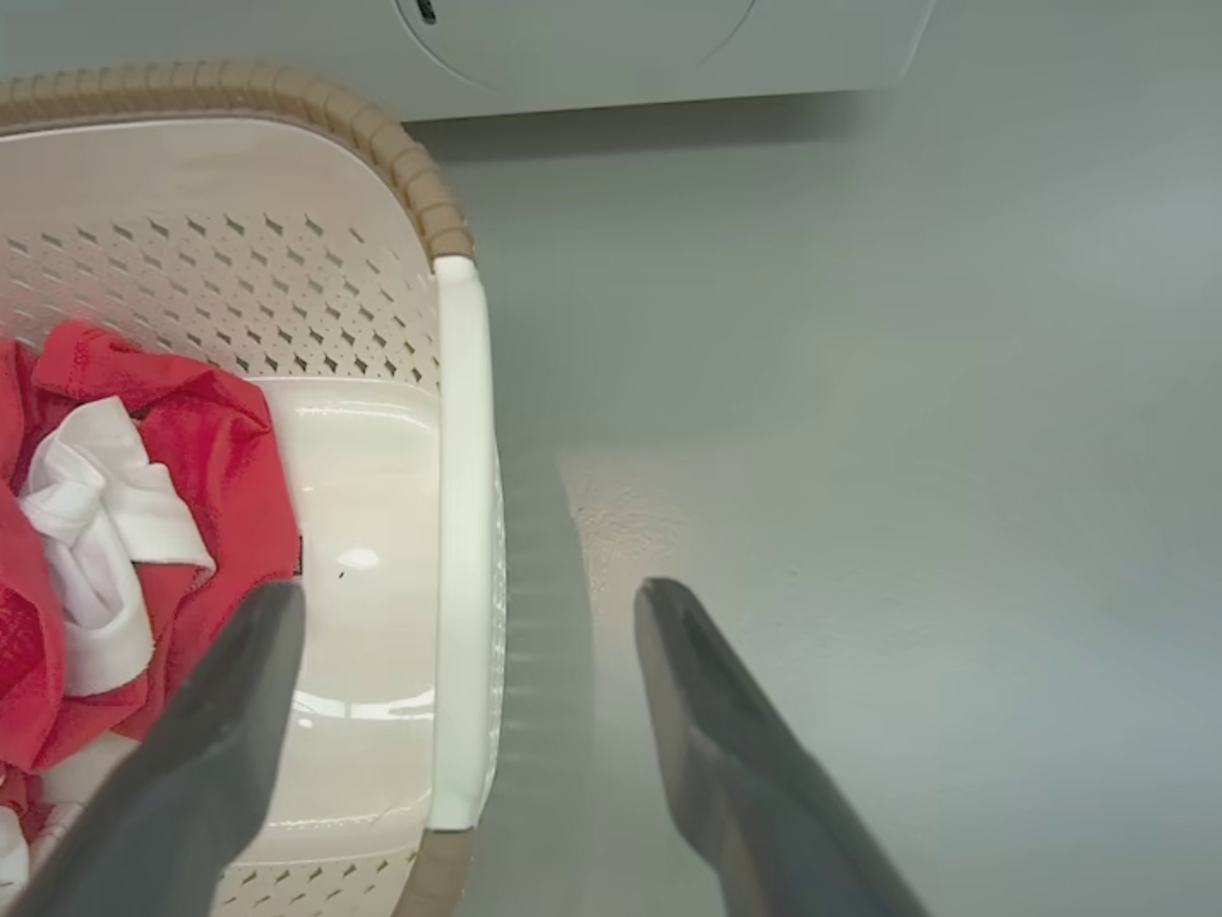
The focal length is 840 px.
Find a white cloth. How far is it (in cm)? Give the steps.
Pixel: (98, 499)
Edges: (86, 404), (148, 664)
Size in the image = sqrt((148 - 86)^2 + (664 - 404)^2) = 267 px
True size ≈ 8.6 cm
Depth = focal length * true size / size in the image = 840 * 8.6 / 267 = 27.1 cm
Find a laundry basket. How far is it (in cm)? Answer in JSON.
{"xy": [197, 204], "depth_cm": 23.7}
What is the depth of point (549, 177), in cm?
33.7
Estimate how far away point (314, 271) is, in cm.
25.2
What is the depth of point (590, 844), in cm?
28.9
